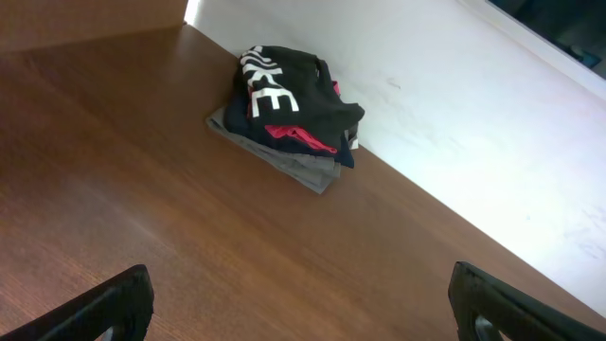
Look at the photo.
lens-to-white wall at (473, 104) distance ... 65.8 centimetres
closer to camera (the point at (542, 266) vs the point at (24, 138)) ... the point at (24, 138)
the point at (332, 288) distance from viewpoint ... 45.2 centimetres
